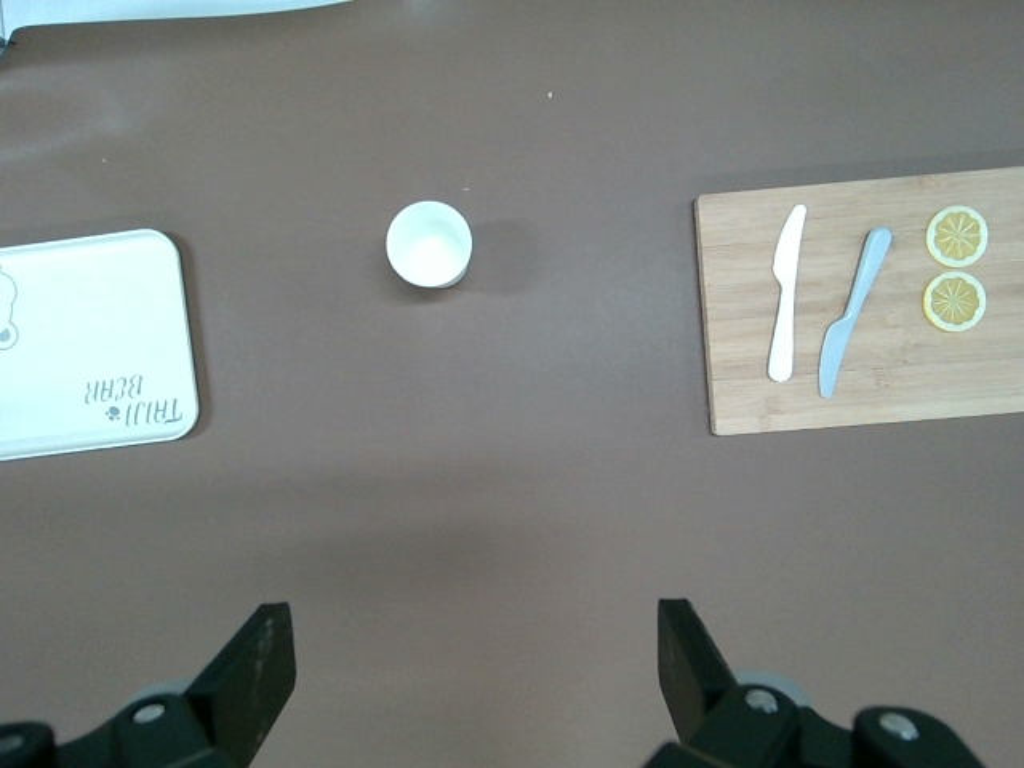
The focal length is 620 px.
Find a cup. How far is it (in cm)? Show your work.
Pixel: (428, 244)
Edge pixels: (386, 244), (471, 244)
Apparent size = 471 - 386 = 85 px
Physical size ≈ 7.7 cm
Depth = focal length * physical size / apparent size = 620 * 7.7 / 85 = 56.2 cm
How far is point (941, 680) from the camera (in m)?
0.620
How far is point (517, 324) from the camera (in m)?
0.632
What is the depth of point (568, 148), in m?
0.625
